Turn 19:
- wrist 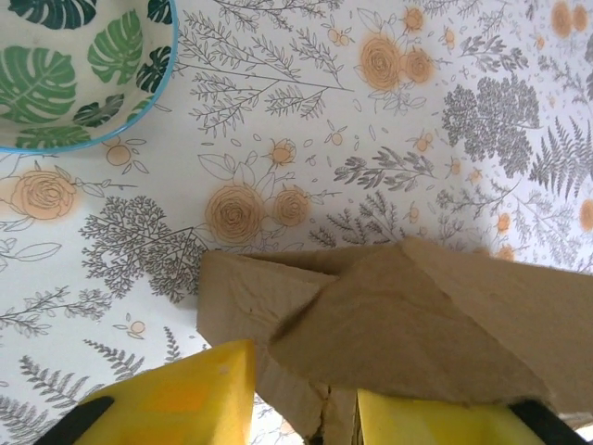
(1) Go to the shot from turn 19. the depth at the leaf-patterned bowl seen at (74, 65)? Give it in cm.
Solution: About 18.7 cm.
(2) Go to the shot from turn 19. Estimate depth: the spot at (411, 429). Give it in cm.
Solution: About 6.1 cm.
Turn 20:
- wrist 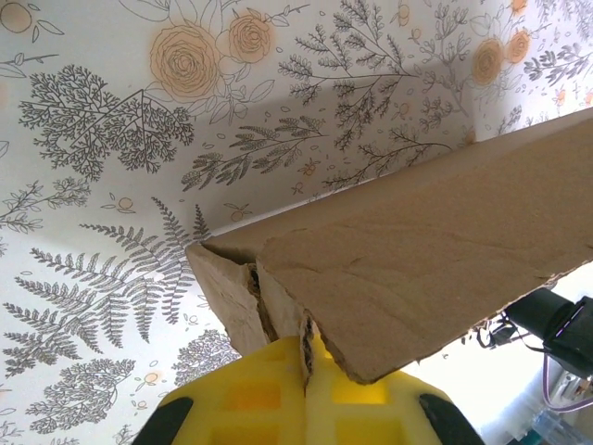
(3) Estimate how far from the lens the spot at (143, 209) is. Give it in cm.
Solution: About 22.6 cm.
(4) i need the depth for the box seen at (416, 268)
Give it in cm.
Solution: About 9.0 cm.
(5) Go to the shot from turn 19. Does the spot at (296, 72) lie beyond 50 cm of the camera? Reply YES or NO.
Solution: NO.
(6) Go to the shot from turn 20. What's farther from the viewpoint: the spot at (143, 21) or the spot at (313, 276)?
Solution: The spot at (143, 21).
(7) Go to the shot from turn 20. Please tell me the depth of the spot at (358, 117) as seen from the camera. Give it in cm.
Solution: About 27.6 cm.
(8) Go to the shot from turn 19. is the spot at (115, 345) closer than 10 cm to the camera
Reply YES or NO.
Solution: NO.
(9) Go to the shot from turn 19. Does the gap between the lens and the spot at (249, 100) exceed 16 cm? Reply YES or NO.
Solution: YES.
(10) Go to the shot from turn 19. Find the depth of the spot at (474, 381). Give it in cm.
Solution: About 6.6 cm.
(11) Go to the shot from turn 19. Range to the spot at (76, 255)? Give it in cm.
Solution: About 20.0 cm.
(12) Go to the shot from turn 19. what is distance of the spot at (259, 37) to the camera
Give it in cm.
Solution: About 24.4 cm.
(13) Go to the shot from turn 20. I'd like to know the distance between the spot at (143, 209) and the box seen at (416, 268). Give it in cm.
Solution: About 18.8 cm.
